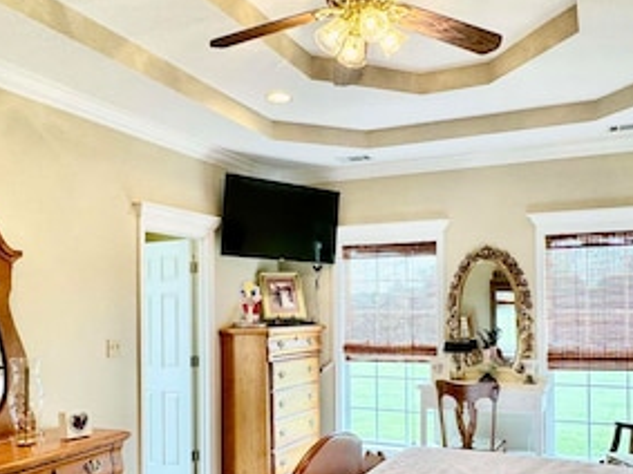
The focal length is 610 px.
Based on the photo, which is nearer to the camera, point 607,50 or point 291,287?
point 607,50

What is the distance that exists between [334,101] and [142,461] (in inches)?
106

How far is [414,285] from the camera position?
17.3 ft

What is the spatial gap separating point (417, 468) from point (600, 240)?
2710mm

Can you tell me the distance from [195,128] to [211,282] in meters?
1.23

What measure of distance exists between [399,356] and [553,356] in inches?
49.9

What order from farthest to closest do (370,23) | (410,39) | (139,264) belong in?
(139,264)
(410,39)
(370,23)

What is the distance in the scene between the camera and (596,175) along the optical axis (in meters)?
4.71

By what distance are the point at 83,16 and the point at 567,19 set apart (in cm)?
229

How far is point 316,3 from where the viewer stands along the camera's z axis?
3034mm

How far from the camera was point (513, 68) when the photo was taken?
11.7ft

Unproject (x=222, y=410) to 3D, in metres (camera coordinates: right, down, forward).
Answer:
(-0.75, 1.41, 4.82)

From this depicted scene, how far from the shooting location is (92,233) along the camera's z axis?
3782mm

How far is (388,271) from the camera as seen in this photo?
540 cm

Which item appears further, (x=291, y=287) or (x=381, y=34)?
(x=291, y=287)

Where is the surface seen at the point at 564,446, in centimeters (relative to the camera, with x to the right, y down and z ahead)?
(195, 166, 462)

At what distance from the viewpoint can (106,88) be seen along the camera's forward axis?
11.5 feet

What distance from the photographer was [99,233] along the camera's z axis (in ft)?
12.6

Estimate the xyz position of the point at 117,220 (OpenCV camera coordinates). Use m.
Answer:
(-1.26, -0.08, 3.97)

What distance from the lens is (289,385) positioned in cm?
494

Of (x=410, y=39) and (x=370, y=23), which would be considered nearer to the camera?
(x=370, y=23)

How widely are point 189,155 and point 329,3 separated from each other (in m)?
2.52

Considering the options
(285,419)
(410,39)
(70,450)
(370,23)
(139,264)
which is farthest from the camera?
(285,419)
